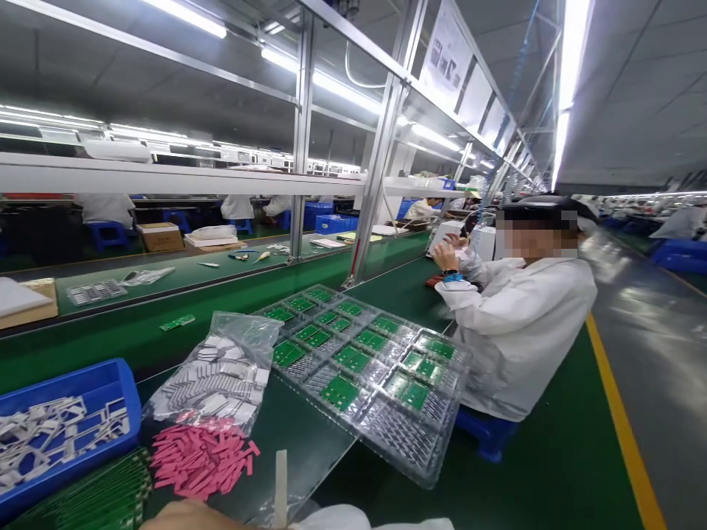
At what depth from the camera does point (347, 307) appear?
0.738m

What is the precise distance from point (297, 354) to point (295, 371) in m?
0.054

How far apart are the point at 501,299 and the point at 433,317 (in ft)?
1.048

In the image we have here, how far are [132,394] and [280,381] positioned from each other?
0.243 metres

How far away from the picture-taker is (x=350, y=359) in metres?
0.539

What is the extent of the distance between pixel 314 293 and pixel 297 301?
8.1 cm

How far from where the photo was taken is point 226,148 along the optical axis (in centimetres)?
393.3

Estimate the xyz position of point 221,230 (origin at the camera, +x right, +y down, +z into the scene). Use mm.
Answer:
(-1320, -452, 2134)

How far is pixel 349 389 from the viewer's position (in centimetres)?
46.6

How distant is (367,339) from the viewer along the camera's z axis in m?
0.612

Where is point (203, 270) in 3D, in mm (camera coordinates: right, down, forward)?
(-652, 32, 921)

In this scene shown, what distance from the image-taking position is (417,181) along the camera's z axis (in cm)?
102.1

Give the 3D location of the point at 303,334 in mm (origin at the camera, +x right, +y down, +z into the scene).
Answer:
(-131, 240, 586)

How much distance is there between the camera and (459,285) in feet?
2.586

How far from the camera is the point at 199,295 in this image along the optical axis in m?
0.701

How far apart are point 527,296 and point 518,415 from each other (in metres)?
0.670

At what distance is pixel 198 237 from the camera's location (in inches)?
81.61

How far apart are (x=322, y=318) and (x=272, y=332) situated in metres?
0.174
